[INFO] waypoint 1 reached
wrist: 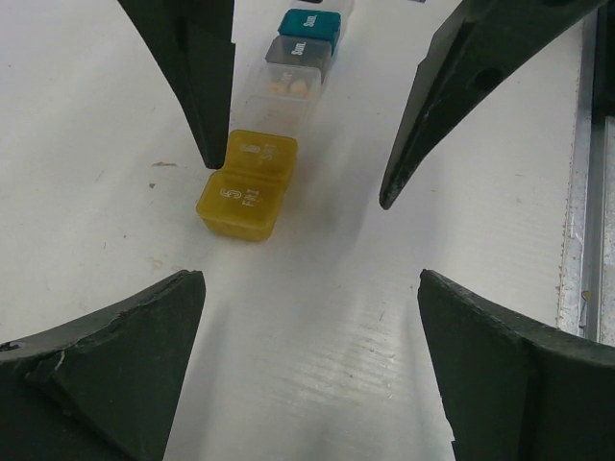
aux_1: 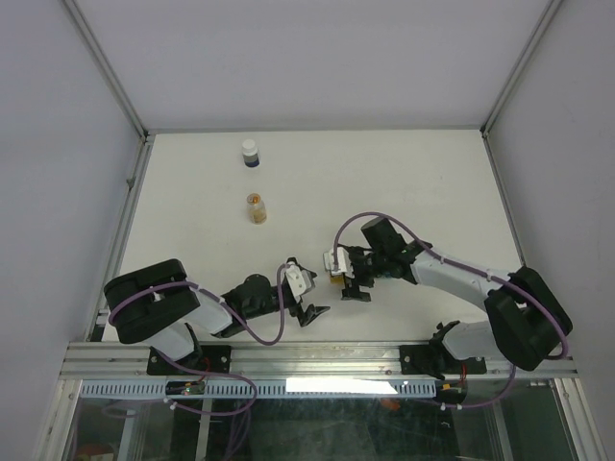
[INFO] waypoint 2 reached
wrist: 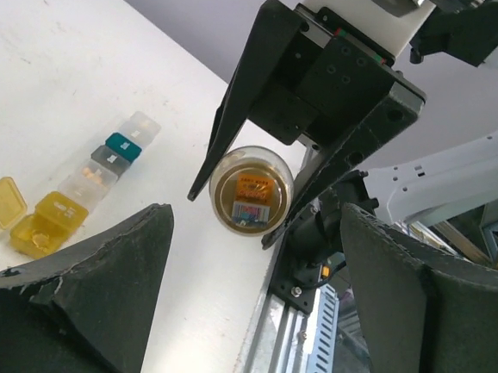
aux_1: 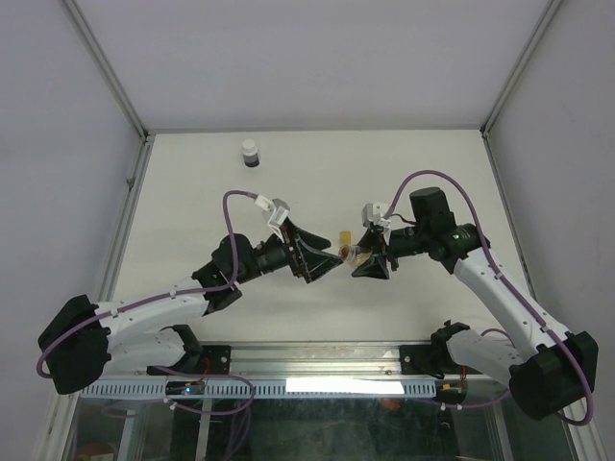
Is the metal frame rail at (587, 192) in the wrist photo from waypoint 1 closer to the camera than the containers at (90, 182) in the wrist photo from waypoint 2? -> yes
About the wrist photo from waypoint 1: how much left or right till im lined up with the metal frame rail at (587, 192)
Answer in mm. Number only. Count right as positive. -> 155
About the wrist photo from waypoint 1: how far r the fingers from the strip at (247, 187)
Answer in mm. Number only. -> 69
